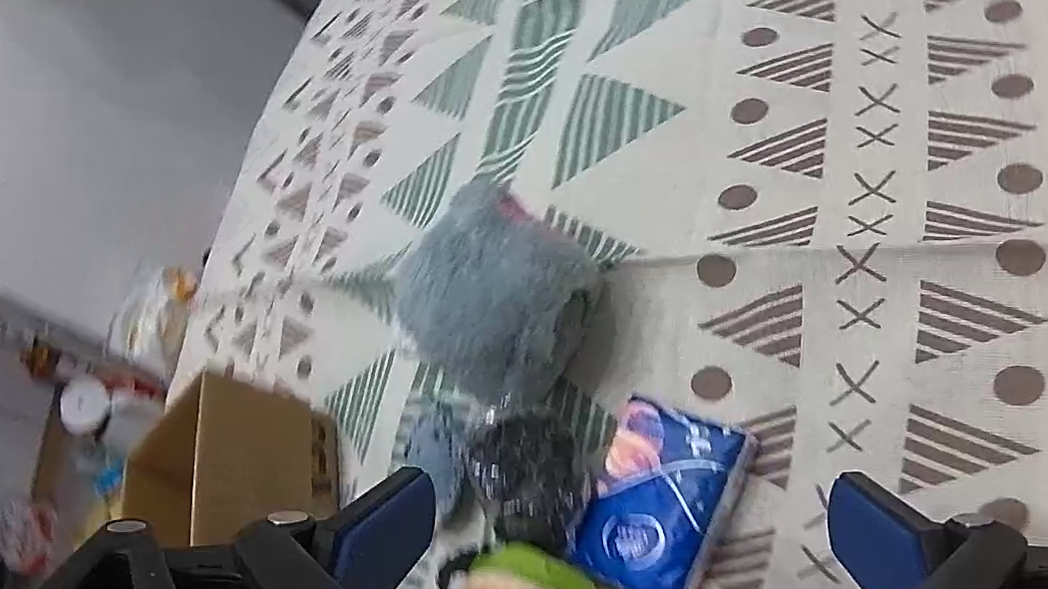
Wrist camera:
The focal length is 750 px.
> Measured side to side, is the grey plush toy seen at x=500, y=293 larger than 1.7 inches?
Yes.
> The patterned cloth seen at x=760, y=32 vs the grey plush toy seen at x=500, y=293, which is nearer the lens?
Going with the grey plush toy.
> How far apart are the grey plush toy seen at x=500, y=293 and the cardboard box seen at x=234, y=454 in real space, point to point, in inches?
8.3 inches or so.
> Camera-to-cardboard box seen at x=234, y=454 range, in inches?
The camera is 14.4 inches from the cardboard box seen at x=234, y=454.
